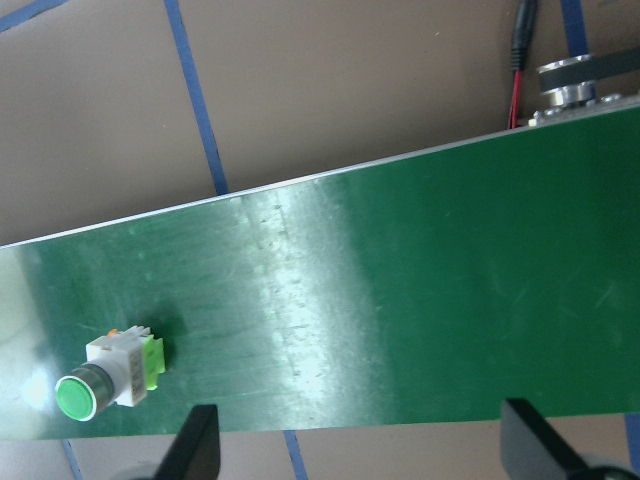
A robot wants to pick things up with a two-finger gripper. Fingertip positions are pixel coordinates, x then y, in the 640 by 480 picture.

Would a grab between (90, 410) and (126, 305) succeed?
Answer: Yes

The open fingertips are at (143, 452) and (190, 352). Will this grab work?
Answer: No

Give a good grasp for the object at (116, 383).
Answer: [[114, 408], [121, 323]]

